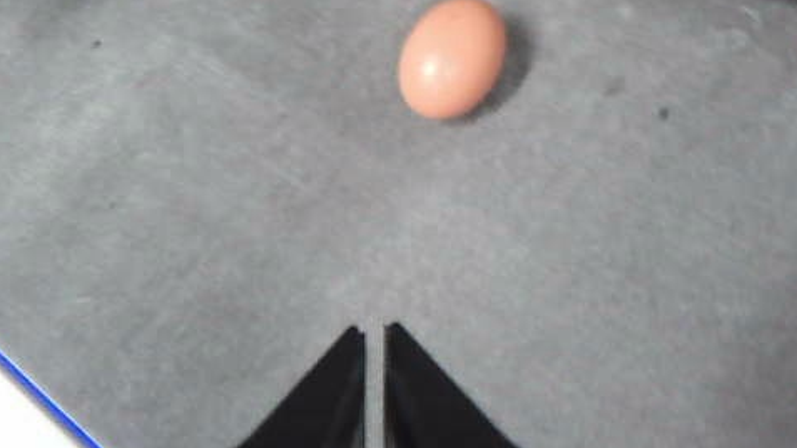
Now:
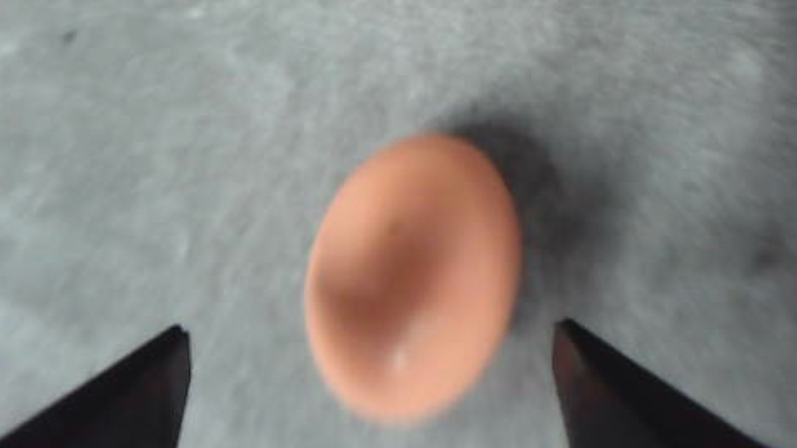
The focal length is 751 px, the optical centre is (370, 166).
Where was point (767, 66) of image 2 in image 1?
[633, 10]
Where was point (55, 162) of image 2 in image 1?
[268, 6]
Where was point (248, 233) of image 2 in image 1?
[366, 51]
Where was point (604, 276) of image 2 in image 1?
[538, 89]
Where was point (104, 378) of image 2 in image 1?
on the gripper
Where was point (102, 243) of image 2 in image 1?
[285, 47]
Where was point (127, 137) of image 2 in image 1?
[311, 0]
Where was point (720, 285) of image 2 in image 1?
[590, 97]
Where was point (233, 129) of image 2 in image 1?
[369, 3]
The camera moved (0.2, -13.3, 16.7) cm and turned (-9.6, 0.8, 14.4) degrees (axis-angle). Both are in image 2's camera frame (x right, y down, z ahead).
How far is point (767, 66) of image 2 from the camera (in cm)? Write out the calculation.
In image 1: (633, 10)
Lens distortion: small
Without the rotation = (633, 10) rotated by (9.6, -0.8, -14.4) degrees = (571, -189)
Shift in y = -189 − 66 = -255 px
Pixels from centre = -189 − 166 = -355 px
Depth = (focal length × move down − pixels from centre × move ahead) ÷ shift = (751 × (-13.3) − (-355) × 16.7) ÷ (-255) = (-9988.3 − (-5928.5)) ÷ (-255) = -4059.8 ÷ (-255) = 15.9 cm
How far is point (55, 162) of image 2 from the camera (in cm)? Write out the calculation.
In image 1: (268, 6)
Lens distortion: small
Without the rotation = (268, 6) rotated by (9.6, -0.8, -14.4) degrees = (197, -97)
Shift in y = -97 − 162 = -259 px
Pixels from centre = -97 − 166 = -263 px
Depth = (focal length × move down − pixels from centre × move ahead) ÷ shift = (751 × (-13.3) − (-263) × 16.7) ÷ (-259) = (-9988.3 − (-4392.1)) ÷ (-259) = -5596.2 ÷ (-259) = 21.6 cm
